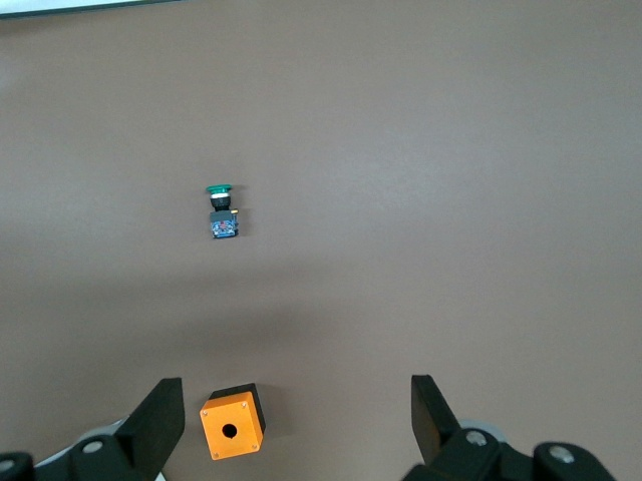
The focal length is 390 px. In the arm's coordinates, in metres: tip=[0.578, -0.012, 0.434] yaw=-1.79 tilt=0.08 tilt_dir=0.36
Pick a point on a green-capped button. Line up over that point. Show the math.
Green-capped button: pixel (221, 210)
Going straight down, the gripper lands at: (326, 266)
Error right in the picture ~ -0.154 m
Error up in the picture ~ 0.088 m
Picture right, in the arm's axes = (cos(yaw), sin(yaw)) = (cos(-1.79), sin(-1.79)) = (-0.217, -0.976)
Picture up, in the arm's axes = (-sin(yaw), cos(yaw)) = (0.976, -0.217)
Move = error right * picture right + error up * picture up = -0.154 * (-0.217, -0.976) + 0.088 * (0.976, -0.217) = (0.119, 0.131) m
New position = tip + move = (0.578, -0.012) + (0.119, 0.131) = (0.697, 0.119) m
Length of the move = sqrt(0.119**2 + 0.131**2) = 0.177 m
Lined up before moving (within 0.02 m)? 0.177 >= 0.02, so no
